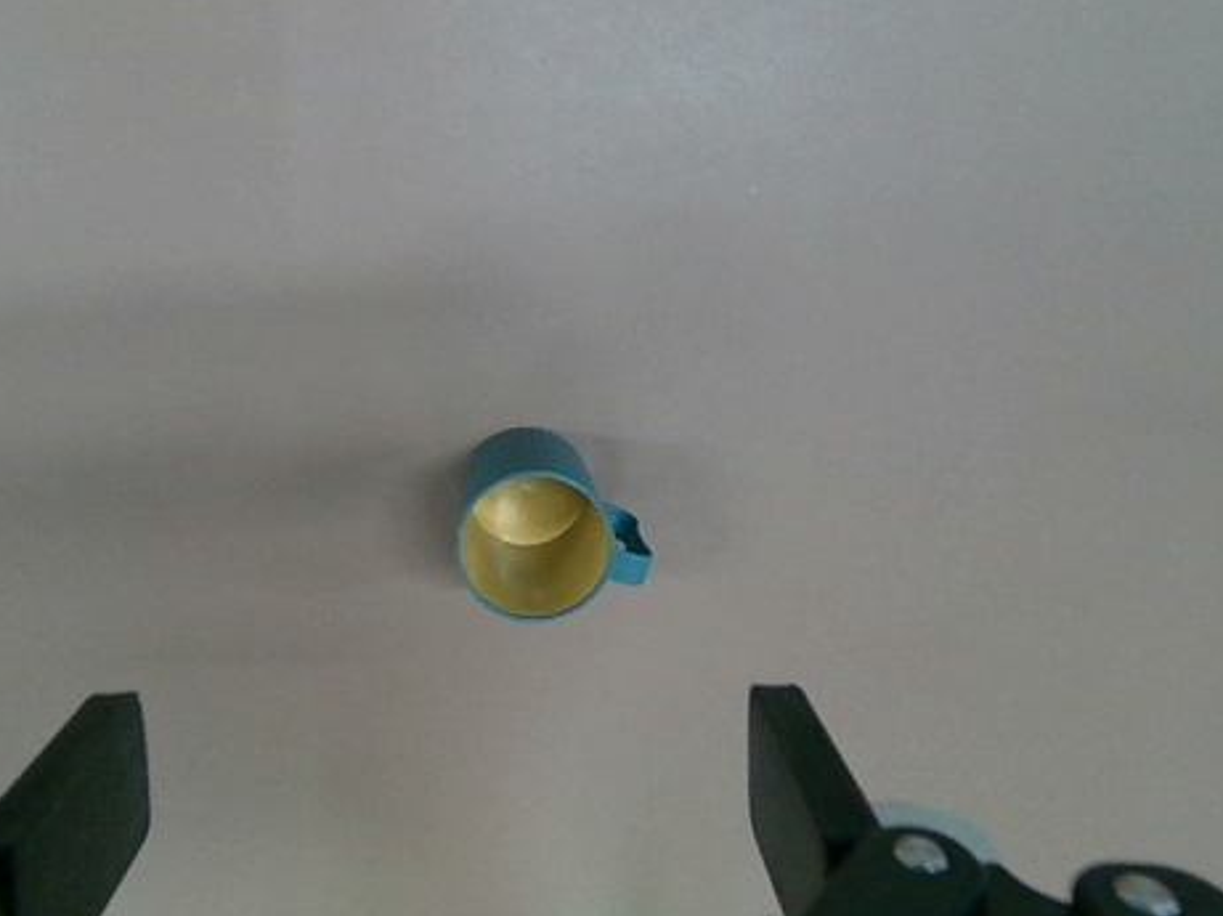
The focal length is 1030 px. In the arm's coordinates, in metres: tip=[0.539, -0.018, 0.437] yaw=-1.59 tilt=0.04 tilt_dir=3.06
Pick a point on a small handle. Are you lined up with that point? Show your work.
Small handle: pixel (630, 550)
Where the gripper would land: (491, 315)
Error right in the image: about 0.073 m
Error up in the image: about -0.120 m
Image right, in the arm's axes = (cos(yaw), sin(yaw)) = (cos(-1.59), sin(-1.59)) = (-0.019, -1.000)
Image up, in the arm's axes = (-sin(yaw), cos(yaw)) = (1.000, -0.019)
Move = error right * image right + error up * image up = 0.073 * (-0.019, -1.000) + (-0.120) * (1.000, -0.019) = (-0.121, -0.071) m
Target = tip + move = (0.539, -0.018) + (-0.121, -0.071) = (0.418, -0.089) m
Length of the move = sqrt((-0.121)^2 + (-0.071)^2) = 0.140 m
Lined up (within 0.02 m)? 0.140 >= 0.02, so no
